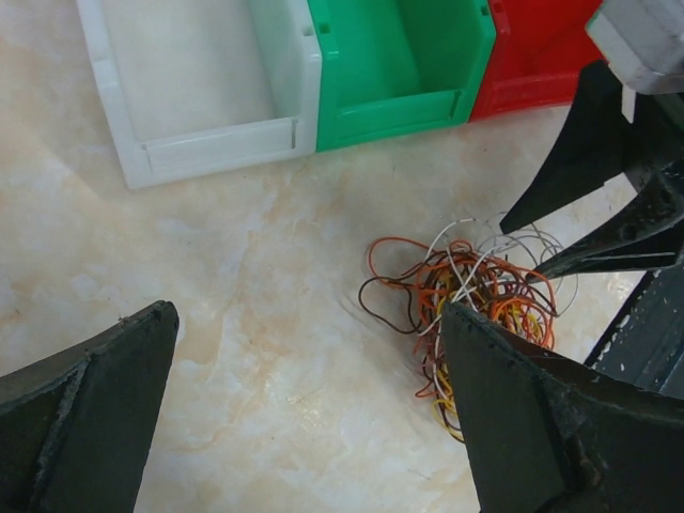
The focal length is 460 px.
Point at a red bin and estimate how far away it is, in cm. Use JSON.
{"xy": [546, 48], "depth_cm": 37.8}
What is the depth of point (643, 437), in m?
0.06
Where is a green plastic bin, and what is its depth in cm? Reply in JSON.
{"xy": [404, 47], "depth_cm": 36.1}
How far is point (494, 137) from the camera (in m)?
0.38
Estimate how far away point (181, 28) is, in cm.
31.7
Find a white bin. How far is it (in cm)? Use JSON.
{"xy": [206, 64], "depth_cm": 31.9}
